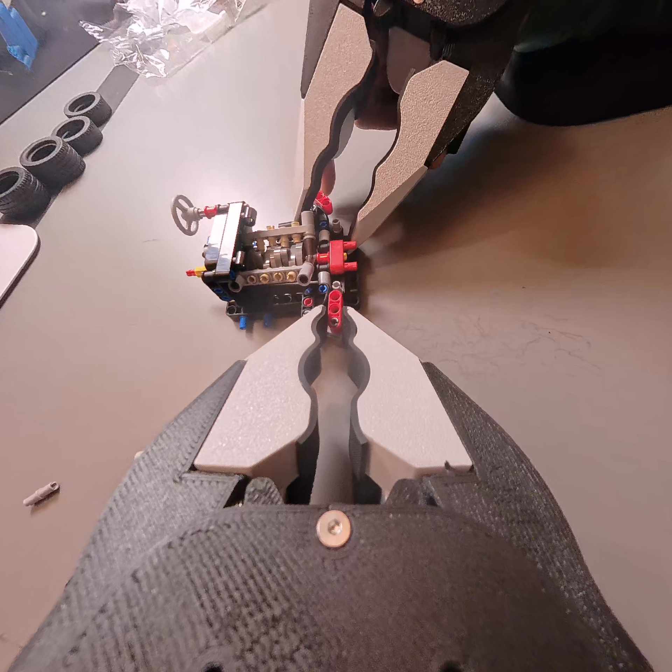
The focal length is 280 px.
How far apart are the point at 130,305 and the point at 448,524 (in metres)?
0.24

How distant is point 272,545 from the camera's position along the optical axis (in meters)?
0.05

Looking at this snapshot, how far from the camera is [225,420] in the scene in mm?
75

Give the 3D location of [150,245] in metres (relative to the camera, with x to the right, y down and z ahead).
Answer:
(-0.151, -0.073, 0.229)

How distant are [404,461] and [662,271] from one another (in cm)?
21.6

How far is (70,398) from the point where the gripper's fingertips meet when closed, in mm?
183

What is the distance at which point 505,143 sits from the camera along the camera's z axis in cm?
22.3

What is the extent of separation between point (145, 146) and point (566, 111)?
374 mm

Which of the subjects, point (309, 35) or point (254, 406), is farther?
point (309, 35)

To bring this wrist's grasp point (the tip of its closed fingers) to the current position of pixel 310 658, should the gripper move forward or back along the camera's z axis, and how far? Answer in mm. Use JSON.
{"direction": "back", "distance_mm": 115}

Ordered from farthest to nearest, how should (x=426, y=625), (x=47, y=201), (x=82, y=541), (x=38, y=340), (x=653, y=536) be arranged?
(x=47, y=201)
(x=38, y=340)
(x=82, y=541)
(x=653, y=536)
(x=426, y=625)

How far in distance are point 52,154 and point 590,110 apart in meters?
0.45

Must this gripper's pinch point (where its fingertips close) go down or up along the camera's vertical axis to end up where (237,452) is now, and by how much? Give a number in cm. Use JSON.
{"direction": "down", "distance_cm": 4.2}

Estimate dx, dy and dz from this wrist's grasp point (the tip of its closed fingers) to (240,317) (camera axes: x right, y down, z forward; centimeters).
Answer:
(-6.2, 0.2, 3.0)

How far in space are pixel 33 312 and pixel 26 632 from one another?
0.20 m

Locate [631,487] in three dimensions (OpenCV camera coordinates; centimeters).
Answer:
(13.6, 7.0, 13.0)

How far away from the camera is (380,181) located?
0.16 m

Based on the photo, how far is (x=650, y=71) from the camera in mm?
206

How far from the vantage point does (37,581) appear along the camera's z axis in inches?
5.69

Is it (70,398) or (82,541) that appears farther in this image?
(70,398)

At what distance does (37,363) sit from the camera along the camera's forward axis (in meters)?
0.20

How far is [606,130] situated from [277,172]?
0.26 m

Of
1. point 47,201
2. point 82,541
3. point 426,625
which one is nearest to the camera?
point 426,625

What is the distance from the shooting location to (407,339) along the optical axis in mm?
171

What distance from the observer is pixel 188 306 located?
20.1 cm

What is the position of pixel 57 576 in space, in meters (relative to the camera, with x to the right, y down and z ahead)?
(-0.142, 0.123, 0.144)

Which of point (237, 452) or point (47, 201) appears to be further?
point (47, 201)
